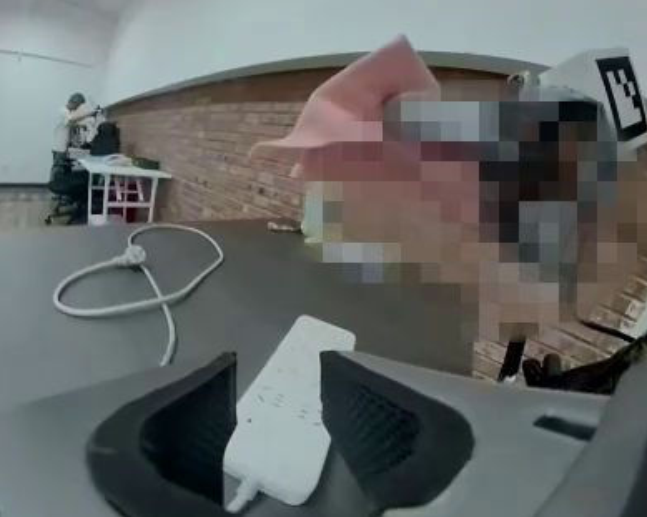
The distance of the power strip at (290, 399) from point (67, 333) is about 27.4cm.
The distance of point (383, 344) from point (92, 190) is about 273.5cm.
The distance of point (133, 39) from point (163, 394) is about 383.2cm.
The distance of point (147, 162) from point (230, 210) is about 119.8cm.
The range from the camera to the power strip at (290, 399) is 22.4cm.
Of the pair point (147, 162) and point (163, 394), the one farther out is point (147, 162).
